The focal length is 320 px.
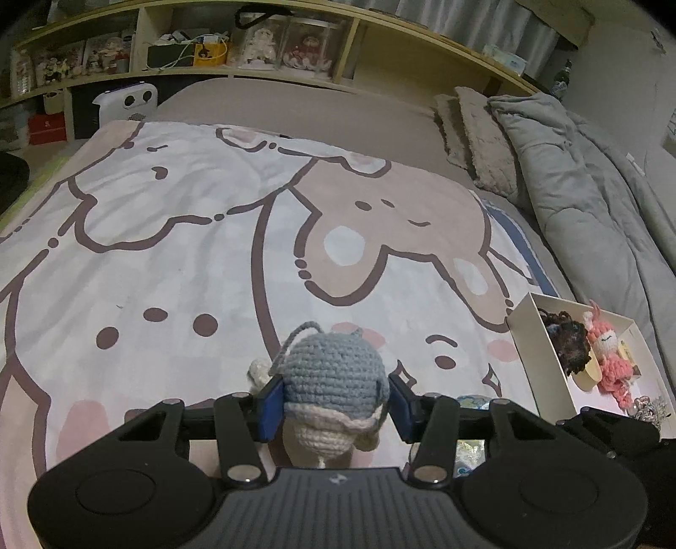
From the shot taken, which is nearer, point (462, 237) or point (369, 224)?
point (369, 224)

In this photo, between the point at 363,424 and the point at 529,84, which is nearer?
the point at 363,424

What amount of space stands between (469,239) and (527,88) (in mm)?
916

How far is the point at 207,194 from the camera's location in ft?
1.104

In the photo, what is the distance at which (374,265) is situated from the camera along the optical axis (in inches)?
13.16

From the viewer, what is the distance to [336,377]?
0.424ft

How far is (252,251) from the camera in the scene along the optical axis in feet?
0.972

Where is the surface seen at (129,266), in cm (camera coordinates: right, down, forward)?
(-18.8, -3.8, 23.8)

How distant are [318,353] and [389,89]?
1.275 metres

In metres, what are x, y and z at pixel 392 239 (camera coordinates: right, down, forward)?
(0.067, -0.085, 0.375)

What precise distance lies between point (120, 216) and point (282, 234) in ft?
0.607

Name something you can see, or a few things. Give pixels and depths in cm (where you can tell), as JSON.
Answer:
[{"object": "floral satin pouch", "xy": [473, 400]}, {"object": "white box", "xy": [545, 359], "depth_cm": 27.0}, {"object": "cartoon-print blanket", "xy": [169, 236], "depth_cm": 27.7}, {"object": "pink crocheted doll", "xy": [610, 359]}, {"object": "grey duvet", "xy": [570, 177], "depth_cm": 54.0}, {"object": "wooden shelf", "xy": [246, 71], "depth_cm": 76.5}]

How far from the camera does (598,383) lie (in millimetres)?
312

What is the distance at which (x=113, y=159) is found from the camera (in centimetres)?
32.6

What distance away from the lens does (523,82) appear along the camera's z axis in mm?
762

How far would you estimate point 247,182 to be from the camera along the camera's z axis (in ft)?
1.224

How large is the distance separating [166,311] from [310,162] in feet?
1.066
